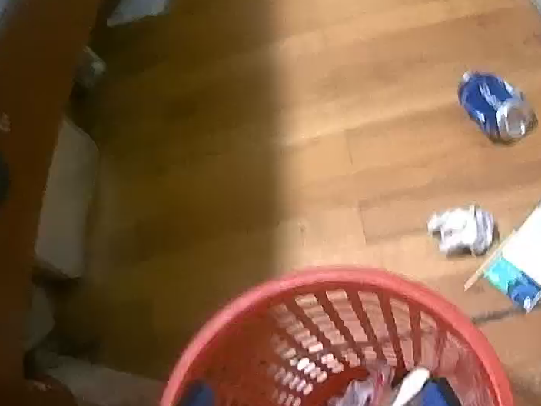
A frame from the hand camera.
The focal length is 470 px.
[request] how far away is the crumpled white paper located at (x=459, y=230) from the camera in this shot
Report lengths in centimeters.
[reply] 57.5
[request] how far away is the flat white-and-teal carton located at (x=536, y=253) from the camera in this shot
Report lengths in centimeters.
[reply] 55.8
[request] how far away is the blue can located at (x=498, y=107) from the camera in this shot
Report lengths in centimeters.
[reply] 59.2
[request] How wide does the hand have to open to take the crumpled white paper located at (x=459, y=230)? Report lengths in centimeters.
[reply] 6.1
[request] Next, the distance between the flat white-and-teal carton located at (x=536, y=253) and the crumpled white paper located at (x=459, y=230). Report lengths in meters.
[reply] 0.107
